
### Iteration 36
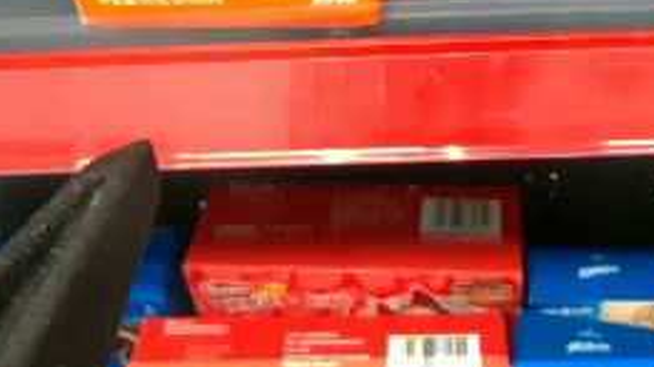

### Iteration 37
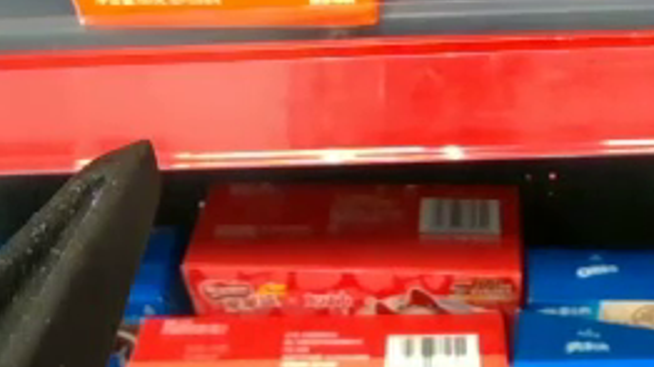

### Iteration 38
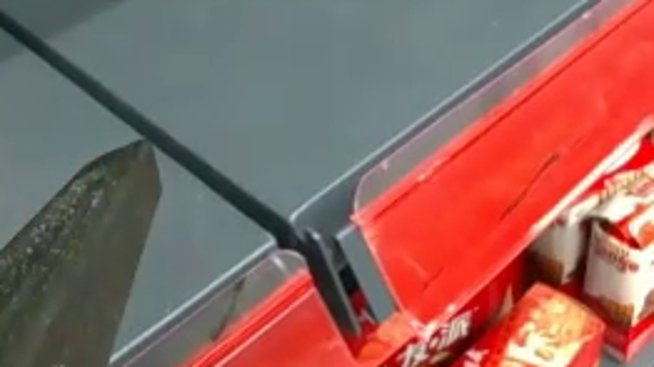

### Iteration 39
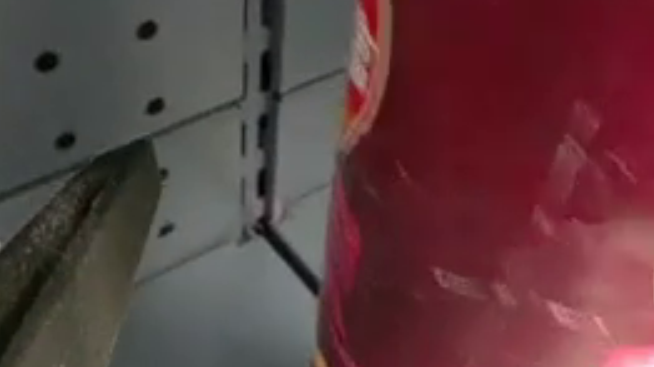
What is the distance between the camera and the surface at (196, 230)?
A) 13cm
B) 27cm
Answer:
B
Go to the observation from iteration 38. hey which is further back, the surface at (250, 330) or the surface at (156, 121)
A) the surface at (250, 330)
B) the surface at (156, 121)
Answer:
B
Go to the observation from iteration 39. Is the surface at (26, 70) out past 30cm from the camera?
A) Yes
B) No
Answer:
B
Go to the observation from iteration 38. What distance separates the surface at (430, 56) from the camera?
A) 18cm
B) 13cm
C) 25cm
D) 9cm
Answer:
C
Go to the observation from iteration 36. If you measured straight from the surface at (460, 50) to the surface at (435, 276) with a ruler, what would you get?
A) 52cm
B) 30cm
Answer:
B
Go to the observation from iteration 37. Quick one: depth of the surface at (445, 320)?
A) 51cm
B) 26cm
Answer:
A
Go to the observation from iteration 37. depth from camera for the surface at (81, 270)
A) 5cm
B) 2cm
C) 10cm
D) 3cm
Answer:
C
